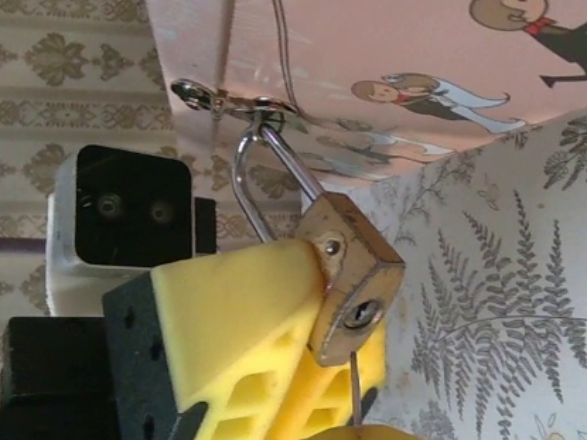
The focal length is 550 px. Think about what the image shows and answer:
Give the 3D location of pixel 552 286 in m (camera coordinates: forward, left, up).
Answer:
(0.181, -0.089, -0.023)

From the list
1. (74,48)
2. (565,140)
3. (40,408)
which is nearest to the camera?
(40,408)

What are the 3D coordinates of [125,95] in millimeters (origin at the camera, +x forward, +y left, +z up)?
(736, 212, 158)

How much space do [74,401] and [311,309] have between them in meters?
0.08

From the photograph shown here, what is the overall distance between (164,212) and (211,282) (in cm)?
8.3

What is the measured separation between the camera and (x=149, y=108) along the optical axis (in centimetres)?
73.8

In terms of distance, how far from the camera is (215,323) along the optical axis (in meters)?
0.12

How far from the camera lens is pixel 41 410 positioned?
5.92 inches

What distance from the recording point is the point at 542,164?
0.19 m

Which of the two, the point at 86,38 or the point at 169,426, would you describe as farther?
the point at 86,38

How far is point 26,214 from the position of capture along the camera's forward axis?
2.284ft

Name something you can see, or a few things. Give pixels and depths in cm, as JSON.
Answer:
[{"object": "key", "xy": [355, 395], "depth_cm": 13.4}, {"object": "keyhole", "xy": [361, 314], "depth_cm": 11.4}, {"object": "small brass padlock", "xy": [355, 278], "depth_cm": 10.9}]

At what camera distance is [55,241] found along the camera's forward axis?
190 millimetres

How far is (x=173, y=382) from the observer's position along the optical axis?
116mm

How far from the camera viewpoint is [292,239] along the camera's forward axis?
0.12 m

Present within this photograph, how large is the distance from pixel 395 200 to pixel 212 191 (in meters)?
0.43

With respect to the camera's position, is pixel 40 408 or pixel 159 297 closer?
pixel 159 297

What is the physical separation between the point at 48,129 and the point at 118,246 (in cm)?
59.2
